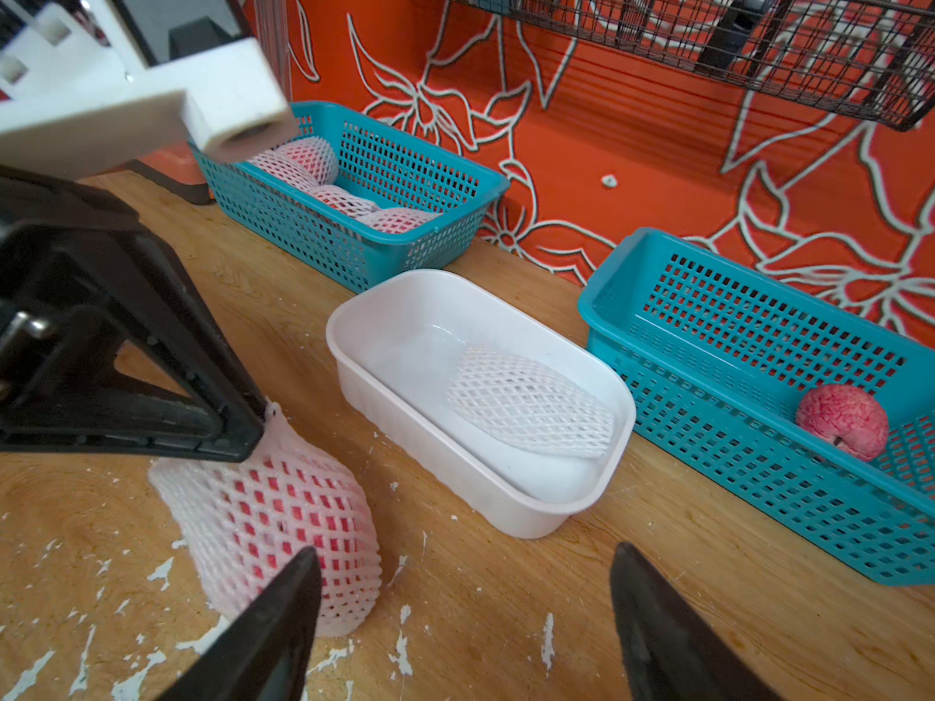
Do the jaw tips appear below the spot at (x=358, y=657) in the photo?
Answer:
No.
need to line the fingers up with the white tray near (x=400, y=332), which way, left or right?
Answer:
Should be left.
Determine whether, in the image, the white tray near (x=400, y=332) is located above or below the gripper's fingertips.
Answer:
In the image, the white tray near (x=400, y=332) is above the gripper's fingertips.
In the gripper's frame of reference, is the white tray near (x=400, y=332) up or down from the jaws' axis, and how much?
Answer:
Move the gripper 8.8 centimetres down.
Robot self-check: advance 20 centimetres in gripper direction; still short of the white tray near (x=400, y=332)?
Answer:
yes
